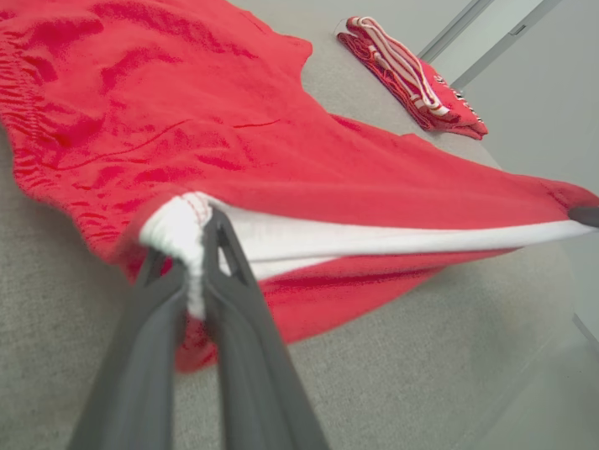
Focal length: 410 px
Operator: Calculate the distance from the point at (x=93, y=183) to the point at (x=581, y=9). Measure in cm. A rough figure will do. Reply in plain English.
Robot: Straight-line distance, the point at (x=93, y=183) to the point at (x=581, y=9): 119 cm.
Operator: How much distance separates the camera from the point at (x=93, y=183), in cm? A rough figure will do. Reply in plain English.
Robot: The point at (x=93, y=183) has a depth from the camera of 15 cm.
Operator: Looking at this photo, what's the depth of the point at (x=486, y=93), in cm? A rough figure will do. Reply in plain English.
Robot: From the lens, the point at (x=486, y=93) is about 116 cm away.
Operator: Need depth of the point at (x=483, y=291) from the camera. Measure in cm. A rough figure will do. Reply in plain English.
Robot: The point at (x=483, y=291) is at a depth of 36 cm.
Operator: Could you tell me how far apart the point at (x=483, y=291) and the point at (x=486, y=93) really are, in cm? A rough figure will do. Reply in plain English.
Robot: As the crow flies, the point at (x=483, y=291) to the point at (x=486, y=93) is 95 cm.
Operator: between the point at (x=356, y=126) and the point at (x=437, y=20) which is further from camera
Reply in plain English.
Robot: Of the point at (x=356, y=126) and the point at (x=437, y=20), the more remote from the camera is the point at (x=437, y=20).
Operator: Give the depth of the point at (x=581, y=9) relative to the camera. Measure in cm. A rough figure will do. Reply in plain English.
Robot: The point at (x=581, y=9) has a depth from the camera of 100 cm.
